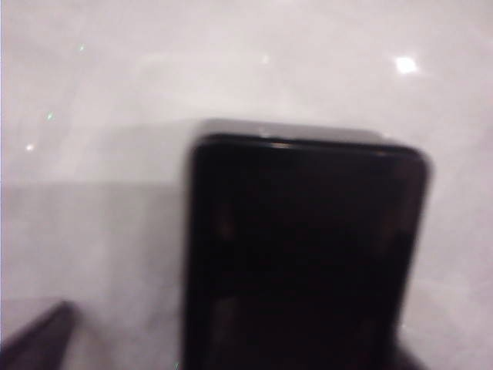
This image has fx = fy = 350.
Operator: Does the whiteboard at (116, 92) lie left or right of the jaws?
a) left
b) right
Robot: a
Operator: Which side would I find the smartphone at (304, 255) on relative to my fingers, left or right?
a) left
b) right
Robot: b
